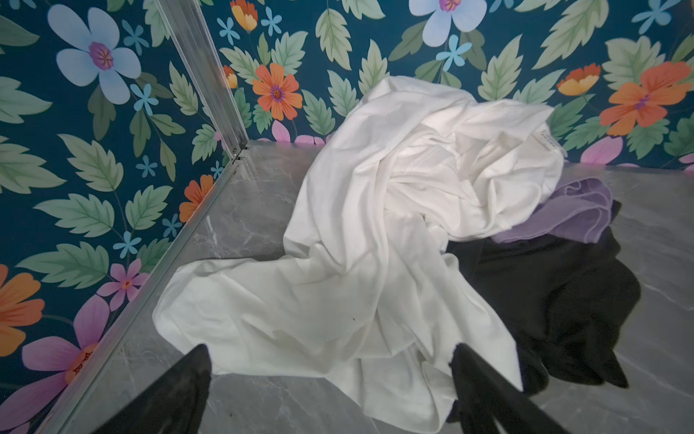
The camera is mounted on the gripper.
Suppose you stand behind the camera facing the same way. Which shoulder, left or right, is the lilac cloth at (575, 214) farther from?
left
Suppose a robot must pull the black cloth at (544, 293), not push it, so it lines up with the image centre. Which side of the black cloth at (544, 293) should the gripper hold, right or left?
left
